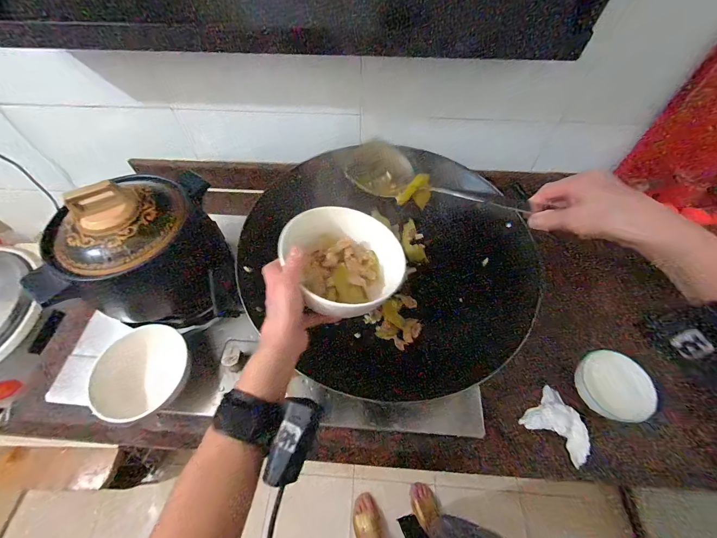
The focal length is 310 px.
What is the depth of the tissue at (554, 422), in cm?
50.7
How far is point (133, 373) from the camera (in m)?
0.480
